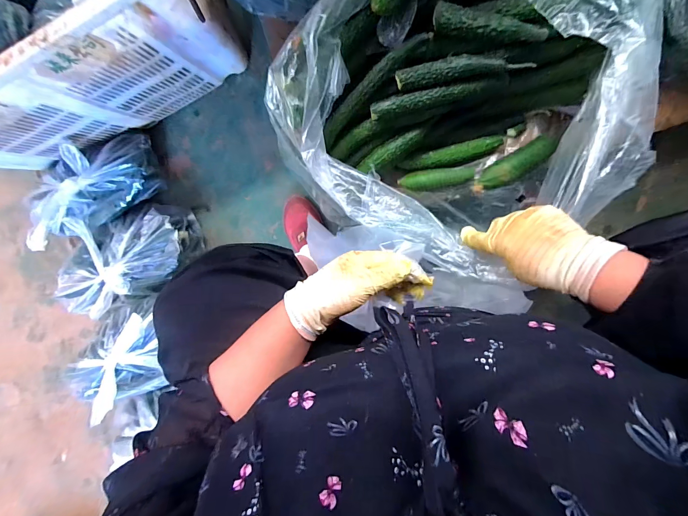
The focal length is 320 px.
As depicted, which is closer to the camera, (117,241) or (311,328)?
(311,328)

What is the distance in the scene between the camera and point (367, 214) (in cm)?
47.5

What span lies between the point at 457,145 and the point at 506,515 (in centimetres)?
53.5

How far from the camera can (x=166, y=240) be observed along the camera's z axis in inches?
30.16

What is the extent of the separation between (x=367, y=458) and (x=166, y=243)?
74.2 cm

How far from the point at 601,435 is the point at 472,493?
0.228ft

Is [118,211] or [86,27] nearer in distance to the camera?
[86,27]

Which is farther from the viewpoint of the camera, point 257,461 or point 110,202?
point 110,202

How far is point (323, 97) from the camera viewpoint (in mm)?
435

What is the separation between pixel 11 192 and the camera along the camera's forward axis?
88.3 cm

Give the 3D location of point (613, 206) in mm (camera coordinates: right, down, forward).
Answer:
(607, -117, 696)

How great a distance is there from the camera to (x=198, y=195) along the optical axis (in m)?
0.83

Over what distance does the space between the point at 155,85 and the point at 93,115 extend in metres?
0.15

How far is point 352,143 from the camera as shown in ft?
1.75

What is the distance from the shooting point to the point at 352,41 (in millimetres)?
446

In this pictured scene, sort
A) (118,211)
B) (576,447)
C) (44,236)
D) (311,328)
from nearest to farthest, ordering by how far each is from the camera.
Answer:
(576,447) → (311,328) → (44,236) → (118,211)

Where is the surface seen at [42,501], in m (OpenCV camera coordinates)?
(-0.859, 0.694, 0.964)

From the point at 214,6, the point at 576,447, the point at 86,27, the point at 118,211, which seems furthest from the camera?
the point at 118,211

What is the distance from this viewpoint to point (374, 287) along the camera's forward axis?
31.3cm

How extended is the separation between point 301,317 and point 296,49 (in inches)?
14.56

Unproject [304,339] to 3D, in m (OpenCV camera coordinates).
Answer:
(-0.039, 0.082, 0.330)

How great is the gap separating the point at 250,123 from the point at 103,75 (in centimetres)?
29.2

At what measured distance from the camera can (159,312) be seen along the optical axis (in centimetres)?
35.1
